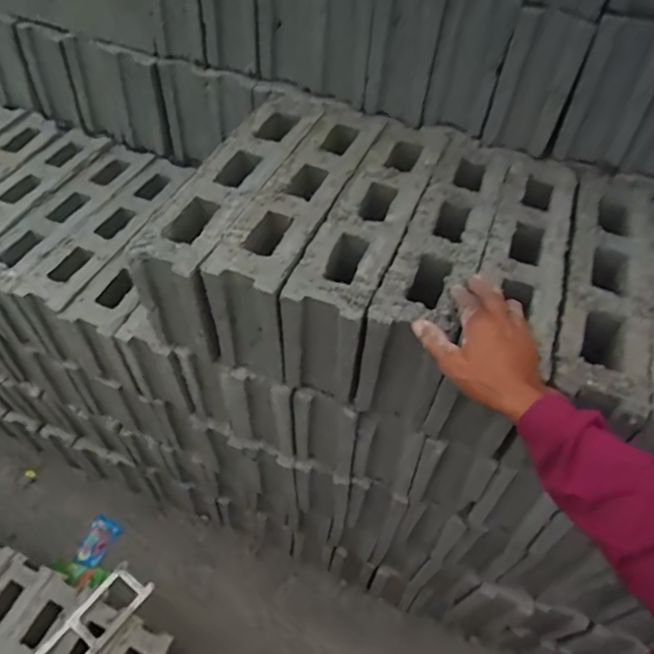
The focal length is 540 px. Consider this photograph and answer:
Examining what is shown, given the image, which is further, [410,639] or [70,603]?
[410,639]

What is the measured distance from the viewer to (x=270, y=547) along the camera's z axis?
4.551ft

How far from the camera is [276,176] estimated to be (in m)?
0.745

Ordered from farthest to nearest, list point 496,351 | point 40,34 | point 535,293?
point 40,34 → point 535,293 → point 496,351

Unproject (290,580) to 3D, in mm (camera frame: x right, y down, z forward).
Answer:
(-92, 638, 1373)

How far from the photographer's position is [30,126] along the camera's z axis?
1127mm

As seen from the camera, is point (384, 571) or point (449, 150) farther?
point (384, 571)

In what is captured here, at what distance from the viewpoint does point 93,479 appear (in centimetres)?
152.6

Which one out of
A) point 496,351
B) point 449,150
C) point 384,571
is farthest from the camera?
point 384,571

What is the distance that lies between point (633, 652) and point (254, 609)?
804 millimetres

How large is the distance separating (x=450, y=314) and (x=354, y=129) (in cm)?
39.3

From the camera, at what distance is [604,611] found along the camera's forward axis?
0.942 m

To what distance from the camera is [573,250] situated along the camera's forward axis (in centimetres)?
68.1

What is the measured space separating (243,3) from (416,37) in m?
0.282

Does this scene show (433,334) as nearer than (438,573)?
Yes

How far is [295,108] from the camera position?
846mm

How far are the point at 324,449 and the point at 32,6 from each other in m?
0.946

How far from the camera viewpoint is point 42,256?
0.912m

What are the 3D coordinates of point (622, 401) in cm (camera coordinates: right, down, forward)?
(30.2, 7.6, 55.6)

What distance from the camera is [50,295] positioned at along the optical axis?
85.1 cm

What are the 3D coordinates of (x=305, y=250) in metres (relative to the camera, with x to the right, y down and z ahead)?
(-0.026, -0.093, 0.655)

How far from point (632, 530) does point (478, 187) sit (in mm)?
487

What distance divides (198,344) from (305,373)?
6.08 inches
